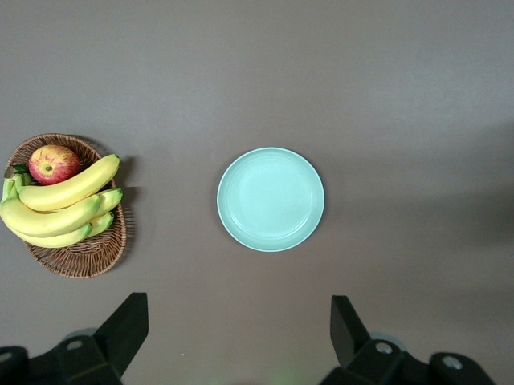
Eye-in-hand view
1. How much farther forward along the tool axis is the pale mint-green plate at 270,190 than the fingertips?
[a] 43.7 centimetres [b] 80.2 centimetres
[a] 43.7 centimetres
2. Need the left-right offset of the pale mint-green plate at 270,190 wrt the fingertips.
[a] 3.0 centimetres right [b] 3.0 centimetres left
[a] 3.0 centimetres right
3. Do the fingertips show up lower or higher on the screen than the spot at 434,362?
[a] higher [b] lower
[a] higher
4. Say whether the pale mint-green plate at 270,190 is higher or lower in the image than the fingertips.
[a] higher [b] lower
[a] higher
